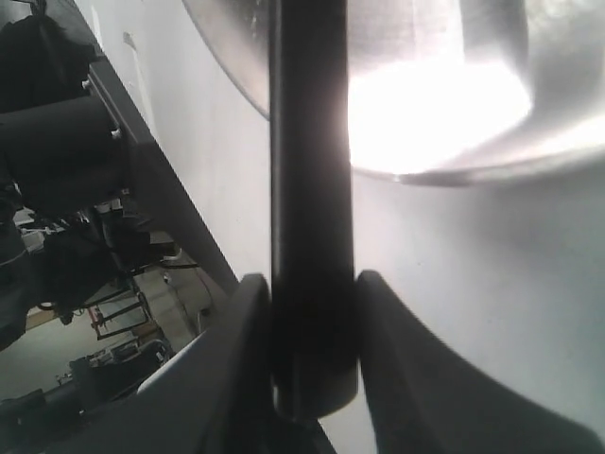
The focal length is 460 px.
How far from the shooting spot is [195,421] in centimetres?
6.3

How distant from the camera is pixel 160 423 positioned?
0.207 ft

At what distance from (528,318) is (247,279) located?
0.065m

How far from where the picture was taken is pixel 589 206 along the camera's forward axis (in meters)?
0.086

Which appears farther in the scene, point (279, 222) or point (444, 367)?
point (279, 222)

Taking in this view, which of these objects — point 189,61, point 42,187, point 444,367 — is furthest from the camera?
point 42,187

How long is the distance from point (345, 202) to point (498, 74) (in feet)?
0.134

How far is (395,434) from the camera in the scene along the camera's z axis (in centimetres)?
7.5

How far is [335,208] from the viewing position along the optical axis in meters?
0.103

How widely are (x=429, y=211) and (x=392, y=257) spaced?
0.078 feet

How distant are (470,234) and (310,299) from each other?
0.139ft

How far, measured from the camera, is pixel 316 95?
0.339ft

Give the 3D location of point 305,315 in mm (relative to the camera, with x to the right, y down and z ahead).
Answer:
(1, 24, 99)

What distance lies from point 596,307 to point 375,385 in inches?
1.77

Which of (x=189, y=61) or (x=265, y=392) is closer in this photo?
(x=265, y=392)

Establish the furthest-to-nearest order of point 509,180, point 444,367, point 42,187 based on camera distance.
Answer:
point 42,187
point 509,180
point 444,367

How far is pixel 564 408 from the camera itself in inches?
4.04

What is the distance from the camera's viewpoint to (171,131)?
320mm

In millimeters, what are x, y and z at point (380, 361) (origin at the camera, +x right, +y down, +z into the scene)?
(15, 29, 87)

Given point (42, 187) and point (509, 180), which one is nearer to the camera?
point (509, 180)

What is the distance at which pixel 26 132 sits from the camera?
0.389 m

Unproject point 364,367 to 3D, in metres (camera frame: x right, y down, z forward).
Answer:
(0.014, 0.037, 0.106)

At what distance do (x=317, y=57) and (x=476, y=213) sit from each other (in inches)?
2.01
